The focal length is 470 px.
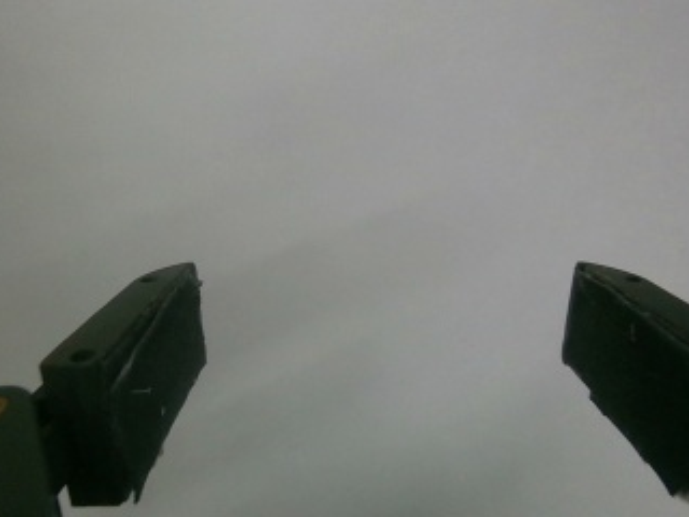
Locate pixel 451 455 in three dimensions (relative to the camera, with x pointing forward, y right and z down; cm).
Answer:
(16.5, 3.8, 7.0)

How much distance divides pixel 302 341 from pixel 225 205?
0.210ft

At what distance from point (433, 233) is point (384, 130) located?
0.057 metres

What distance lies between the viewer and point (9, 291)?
0.160 meters

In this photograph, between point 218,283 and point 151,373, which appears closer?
point 151,373

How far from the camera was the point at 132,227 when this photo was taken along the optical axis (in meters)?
0.178

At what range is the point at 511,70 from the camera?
0.838 ft

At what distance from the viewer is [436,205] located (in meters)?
0.209

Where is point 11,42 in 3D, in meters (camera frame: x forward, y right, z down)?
(0.204, -0.148, -0.096)

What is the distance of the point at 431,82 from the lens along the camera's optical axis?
0.240 meters

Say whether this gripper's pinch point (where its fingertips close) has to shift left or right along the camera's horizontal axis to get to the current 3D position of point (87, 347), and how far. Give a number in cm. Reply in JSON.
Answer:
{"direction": "left", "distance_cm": 4.5}

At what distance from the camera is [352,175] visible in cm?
20.7

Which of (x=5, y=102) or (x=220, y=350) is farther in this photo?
(x=5, y=102)

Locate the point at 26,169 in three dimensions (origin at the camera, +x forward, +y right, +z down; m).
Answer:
(0.180, -0.125, -0.035)

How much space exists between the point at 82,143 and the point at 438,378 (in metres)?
0.170

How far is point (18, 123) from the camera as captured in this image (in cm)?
18.8

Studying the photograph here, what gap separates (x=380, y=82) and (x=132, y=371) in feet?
0.659

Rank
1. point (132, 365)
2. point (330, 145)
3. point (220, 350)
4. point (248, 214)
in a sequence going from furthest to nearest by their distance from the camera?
point (330, 145) → point (248, 214) → point (220, 350) → point (132, 365)

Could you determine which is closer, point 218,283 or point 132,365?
point 132,365

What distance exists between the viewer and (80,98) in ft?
0.650

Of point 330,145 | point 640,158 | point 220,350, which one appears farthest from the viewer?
point 640,158

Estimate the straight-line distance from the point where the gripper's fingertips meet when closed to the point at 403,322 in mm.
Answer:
73

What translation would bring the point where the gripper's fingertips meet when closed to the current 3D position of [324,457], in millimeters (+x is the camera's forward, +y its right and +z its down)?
(44, -15, 60)

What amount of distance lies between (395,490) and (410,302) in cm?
6.8

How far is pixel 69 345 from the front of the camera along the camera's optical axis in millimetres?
67

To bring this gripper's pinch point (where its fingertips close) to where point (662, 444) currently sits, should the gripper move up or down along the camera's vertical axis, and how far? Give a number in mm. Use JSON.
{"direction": "down", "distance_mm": 22}

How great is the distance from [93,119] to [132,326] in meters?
0.158
